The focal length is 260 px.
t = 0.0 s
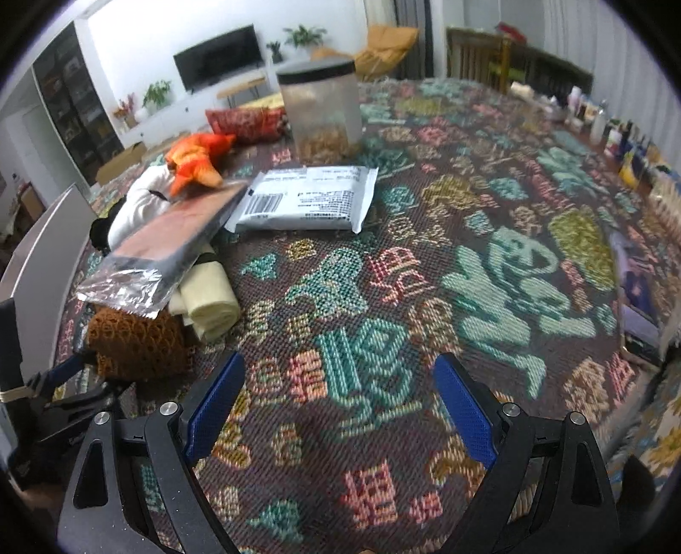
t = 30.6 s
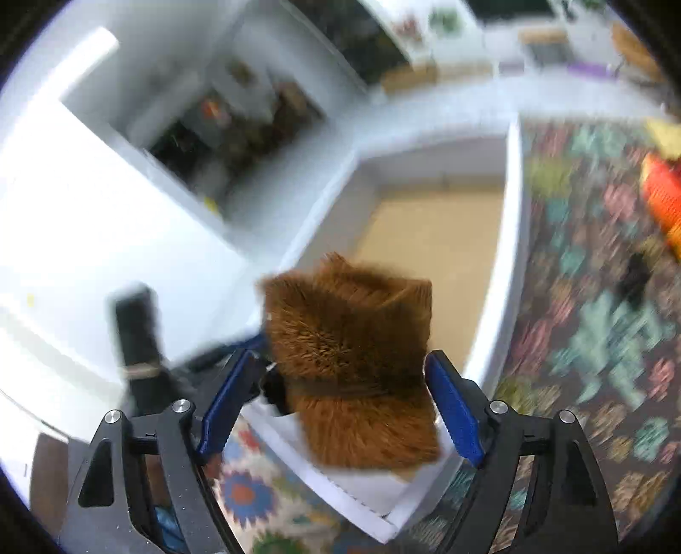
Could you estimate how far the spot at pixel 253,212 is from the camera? Approximately 286.6 centimeters.
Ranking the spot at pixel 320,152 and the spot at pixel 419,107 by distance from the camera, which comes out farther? The spot at pixel 320,152.
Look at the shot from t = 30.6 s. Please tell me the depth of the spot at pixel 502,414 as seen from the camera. It's roughly 6.3 centimeters from the lens.
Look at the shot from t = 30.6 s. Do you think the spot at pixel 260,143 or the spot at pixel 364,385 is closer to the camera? It's the spot at pixel 364,385.
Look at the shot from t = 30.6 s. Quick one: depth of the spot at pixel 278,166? Around 337.9 centimeters.
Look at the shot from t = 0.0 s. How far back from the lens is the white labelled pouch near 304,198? About 20.9 centimeters.
